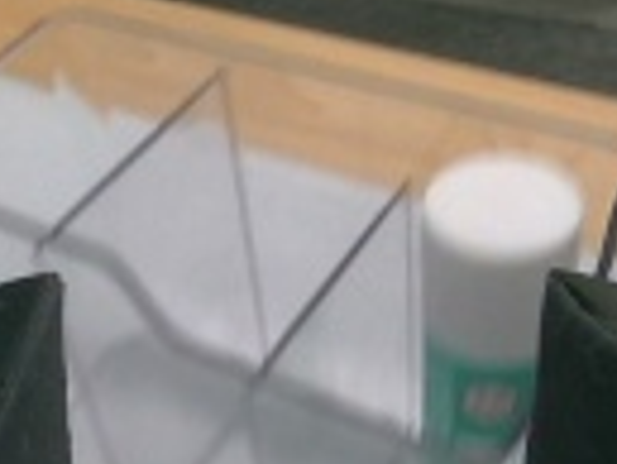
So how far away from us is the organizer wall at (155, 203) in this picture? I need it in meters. 0.209 m
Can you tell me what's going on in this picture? Two dark gripper fingers frame a view of a clear divided container and a white cylinder with a green label on a wooden surface.
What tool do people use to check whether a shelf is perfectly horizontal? A spirit level
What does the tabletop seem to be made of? It seems to be made of light-coloured wood.
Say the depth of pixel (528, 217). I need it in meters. 0.174 m
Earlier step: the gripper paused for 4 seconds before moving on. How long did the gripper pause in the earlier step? It paused for 4 seconds.
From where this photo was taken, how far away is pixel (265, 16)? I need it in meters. 1.640 m
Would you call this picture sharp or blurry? Blurry
